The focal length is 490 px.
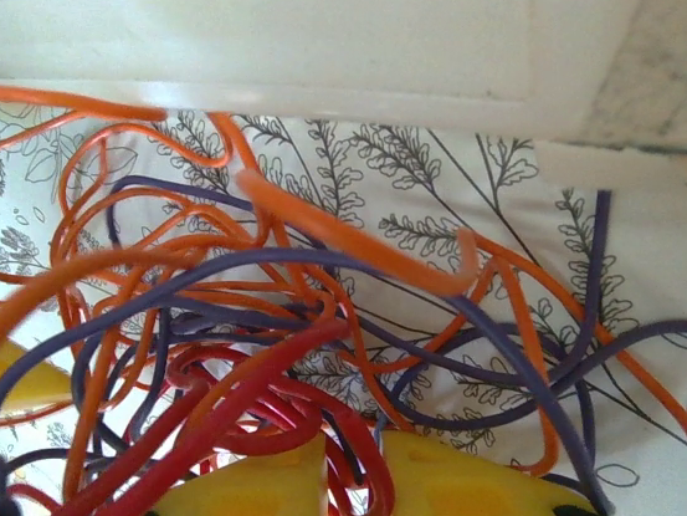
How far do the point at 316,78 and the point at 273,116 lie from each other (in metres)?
0.01

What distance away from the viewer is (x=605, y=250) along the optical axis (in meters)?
0.07

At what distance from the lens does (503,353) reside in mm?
78

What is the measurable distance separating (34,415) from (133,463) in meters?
0.14

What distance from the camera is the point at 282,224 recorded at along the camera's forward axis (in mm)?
98

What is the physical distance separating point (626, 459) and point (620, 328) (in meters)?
0.02

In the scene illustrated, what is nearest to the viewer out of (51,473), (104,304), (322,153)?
(322,153)

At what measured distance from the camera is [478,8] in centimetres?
7.2

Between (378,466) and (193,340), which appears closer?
(378,466)

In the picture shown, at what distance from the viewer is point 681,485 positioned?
7.5cm

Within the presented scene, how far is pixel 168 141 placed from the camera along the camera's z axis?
11.0 centimetres

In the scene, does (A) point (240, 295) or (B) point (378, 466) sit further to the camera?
(A) point (240, 295)

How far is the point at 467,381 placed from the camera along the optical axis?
0.292ft

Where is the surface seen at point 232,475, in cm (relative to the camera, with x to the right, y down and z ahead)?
(-1.7, 3.3, 7.3)

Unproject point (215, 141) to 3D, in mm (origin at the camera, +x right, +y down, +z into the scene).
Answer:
(-27, -25, 104)

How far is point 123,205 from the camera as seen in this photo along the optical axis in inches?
4.87

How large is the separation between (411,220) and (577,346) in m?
0.03

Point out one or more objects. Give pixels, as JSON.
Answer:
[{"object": "cables", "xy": [257, 332]}]
